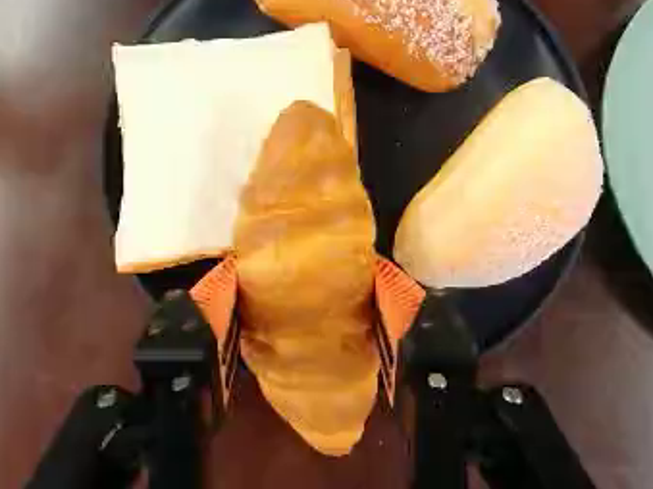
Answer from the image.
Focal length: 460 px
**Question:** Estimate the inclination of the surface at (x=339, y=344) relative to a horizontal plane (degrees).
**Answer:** Roughly 26 deg.

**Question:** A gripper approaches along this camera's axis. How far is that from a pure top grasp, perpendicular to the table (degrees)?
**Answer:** Roughly 8 deg.

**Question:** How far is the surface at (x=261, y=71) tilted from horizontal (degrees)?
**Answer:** Roughly 1 deg.

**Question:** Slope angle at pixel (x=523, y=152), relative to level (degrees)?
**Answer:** Roughly 4 deg.

